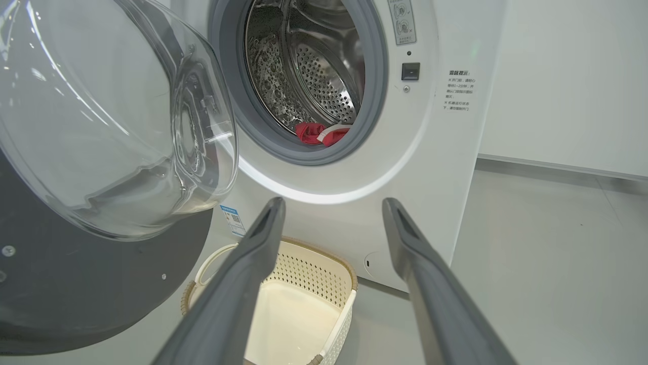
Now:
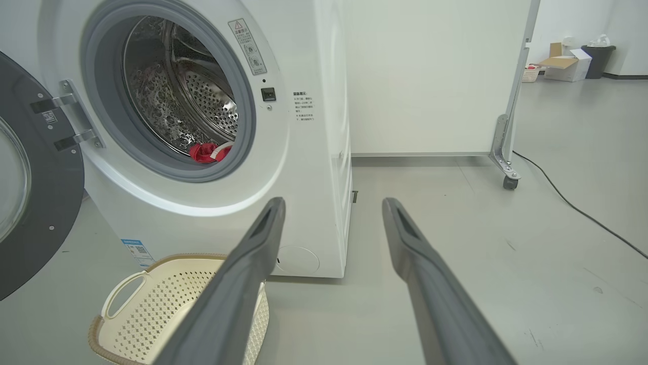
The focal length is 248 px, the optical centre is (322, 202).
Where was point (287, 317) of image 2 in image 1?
[368, 326]
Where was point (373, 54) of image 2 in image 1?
[517, 31]
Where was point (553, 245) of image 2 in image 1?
out of view
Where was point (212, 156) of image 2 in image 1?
[319, 138]
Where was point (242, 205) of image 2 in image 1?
[347, 197]
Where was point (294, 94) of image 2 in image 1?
[451, 73]
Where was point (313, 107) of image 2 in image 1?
[473, 93]
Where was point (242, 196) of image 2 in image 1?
[346, 188]
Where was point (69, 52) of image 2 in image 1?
[199, 13]
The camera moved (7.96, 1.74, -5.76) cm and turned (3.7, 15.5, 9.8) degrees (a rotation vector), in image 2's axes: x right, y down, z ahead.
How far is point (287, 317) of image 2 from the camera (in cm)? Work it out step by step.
Match in image 1: (368, 326)
Lens distortion: small
Corrected for the turn = (368, 326) rotated by (-3.7, -15.5, -9.8) degrees = (323, 339)
Shift in x = 323 − 287 = 36 px
Pixels from centre = 323 − 322 = 1 px
Depth = (focal length × move right − pixels from centre × move ahead) / shift = (248 × 7.96 − 1 × (-5.76)) / 36 = (1974.08 − (-5.76)) / 36 = 1979.84 / 36 = 55.0 cm
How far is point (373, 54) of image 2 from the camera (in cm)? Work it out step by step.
Match in image 1: (517, 31)
Lens distortion: too large to triangulate
Depth by eye ≈ 84.7 cm
